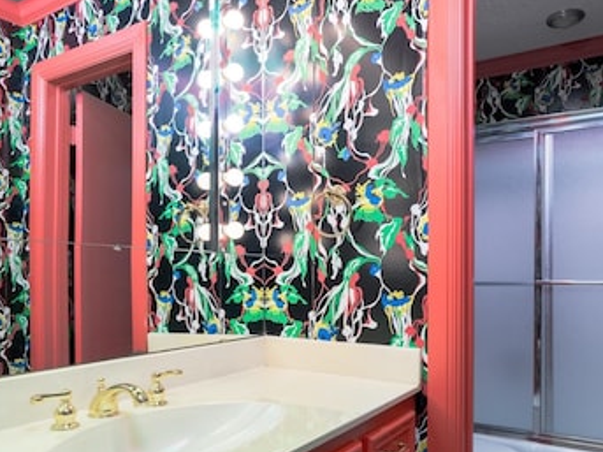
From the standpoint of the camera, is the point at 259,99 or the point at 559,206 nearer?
the point at 259,99

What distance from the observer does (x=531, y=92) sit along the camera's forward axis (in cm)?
269

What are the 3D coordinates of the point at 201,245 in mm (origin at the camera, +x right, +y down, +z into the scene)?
(-313, 66, 1507)

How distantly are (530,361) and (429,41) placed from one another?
6.52ft

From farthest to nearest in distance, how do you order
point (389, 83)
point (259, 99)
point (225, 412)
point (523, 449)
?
point (523, 449), point (259, 99), point (389, 83), point (225, 412)

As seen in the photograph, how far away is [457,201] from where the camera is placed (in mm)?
1240

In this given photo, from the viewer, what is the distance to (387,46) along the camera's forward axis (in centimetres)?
138

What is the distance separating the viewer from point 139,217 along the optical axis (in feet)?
4.39

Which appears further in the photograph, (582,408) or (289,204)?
(582,408)

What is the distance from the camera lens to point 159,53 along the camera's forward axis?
1453mm

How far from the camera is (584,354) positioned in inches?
94.2

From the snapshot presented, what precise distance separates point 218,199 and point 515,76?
206cm

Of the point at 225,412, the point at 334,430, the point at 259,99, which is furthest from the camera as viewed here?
the point at 259,99

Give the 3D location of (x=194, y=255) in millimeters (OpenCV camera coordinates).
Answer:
(-328, 98, 1475)

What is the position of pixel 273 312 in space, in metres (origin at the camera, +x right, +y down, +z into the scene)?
(-0.09, 0.28, 1.51)

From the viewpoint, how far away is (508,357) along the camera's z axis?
2.59m

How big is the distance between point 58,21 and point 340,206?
2.74 ft

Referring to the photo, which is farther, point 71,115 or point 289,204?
point 289,204

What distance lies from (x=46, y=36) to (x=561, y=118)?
244cm

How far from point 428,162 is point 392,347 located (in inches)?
20.4

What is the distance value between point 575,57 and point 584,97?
221 mm

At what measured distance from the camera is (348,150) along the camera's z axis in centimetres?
143

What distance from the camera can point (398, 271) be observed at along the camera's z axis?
1.30 m
